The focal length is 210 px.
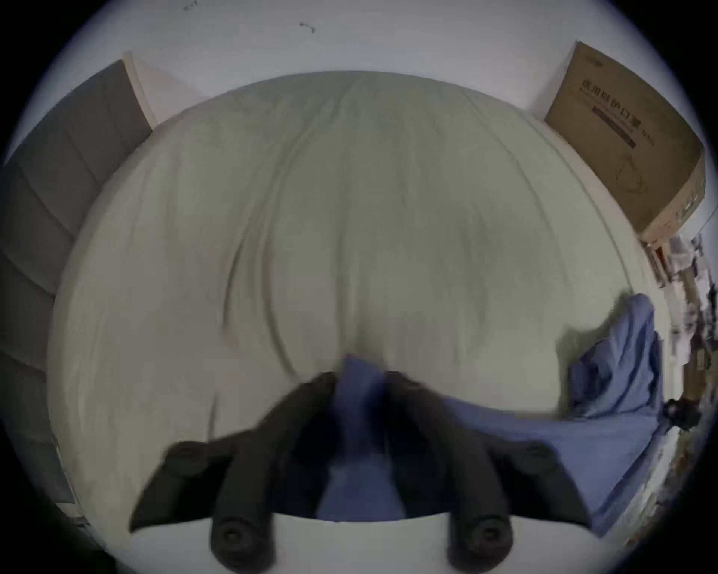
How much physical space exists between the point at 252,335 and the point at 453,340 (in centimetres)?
11.1

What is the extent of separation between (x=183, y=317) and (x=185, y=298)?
0.014 meters

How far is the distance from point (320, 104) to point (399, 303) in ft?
1.047

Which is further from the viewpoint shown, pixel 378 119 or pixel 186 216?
pixel 378 119

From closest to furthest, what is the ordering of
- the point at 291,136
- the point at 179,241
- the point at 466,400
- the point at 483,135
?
the point at 466,400
the point at 179,241
the point at 291,136
the point at 483,135

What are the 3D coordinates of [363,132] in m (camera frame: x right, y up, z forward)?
(0.004, 0.170, 0.194)

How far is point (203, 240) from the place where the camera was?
13.2cm

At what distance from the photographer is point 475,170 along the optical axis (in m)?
0.176

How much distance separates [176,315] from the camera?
0.109 metres

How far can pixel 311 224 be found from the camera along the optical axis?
0.138 meters

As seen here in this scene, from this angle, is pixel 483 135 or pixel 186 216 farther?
pixel 483 135

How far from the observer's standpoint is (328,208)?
14.4 cm

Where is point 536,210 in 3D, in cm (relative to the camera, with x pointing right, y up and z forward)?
(18.5, 8.1, 16.1)

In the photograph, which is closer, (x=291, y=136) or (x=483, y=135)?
(x=291, y=136)

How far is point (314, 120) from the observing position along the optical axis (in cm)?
20.8

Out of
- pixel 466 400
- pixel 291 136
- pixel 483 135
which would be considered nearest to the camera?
pixel 466 400

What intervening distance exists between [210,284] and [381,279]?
0.363ft

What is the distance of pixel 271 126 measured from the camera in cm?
20.6

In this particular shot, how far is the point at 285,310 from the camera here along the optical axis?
113 millimetres

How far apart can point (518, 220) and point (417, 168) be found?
0.103 meters

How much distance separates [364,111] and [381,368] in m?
0.307

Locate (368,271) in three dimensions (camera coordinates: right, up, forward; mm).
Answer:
(5, 10, 124)

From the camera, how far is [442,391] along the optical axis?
98mm
